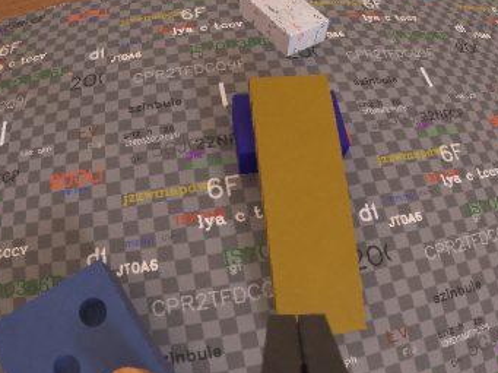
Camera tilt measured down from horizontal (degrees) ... 63
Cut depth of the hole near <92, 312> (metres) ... 0.012
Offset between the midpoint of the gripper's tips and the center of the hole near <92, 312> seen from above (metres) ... 0.105
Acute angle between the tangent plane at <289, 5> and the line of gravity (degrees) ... 90
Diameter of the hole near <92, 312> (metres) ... 0.018
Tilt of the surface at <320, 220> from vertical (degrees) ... 76
